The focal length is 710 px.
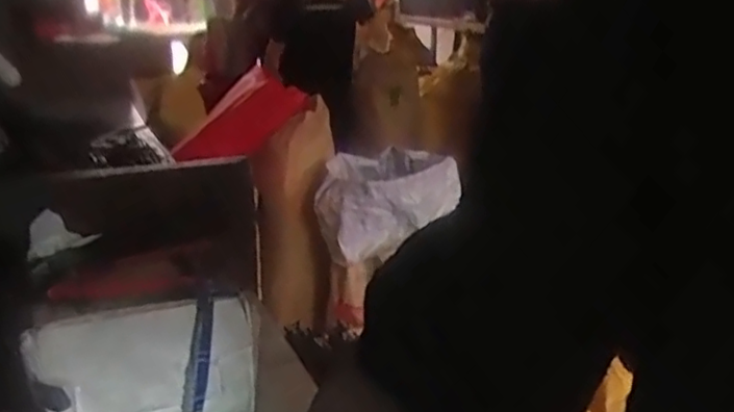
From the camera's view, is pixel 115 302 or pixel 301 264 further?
pixel 301 264

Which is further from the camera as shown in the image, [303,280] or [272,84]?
[303,280]

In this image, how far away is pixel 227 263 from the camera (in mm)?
571

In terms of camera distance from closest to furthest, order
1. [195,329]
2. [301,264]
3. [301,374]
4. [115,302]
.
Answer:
[195,329] → [115,302] → [301,374] → [301,264]

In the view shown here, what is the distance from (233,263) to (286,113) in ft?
3.427

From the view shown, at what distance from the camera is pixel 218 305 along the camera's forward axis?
417 millimetres

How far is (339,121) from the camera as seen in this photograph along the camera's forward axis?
112.03 inches

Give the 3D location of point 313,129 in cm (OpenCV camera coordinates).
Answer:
(-13.2, -19.1, 176.6)

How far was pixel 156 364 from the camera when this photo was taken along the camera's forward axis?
1.319 ft

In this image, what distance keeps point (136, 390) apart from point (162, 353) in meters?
0.025

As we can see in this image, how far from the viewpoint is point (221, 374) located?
1.382 ft

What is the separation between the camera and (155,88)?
2.554m

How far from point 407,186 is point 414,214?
0.243 ft

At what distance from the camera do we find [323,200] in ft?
5.361

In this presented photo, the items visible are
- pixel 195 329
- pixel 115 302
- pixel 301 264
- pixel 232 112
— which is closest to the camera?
pixel 195 329

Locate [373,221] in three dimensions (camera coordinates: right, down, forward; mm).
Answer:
(14, 34, 1607)

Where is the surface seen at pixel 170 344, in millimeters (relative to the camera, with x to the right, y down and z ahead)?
(-111, 78, 404)

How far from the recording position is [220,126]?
1.541m

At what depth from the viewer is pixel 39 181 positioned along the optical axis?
0.511 meters

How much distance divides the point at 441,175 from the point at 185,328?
124.5 centimetres

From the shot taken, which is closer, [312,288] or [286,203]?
[286,203]

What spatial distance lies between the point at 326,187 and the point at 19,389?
1.295m

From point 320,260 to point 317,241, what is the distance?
0.076 m
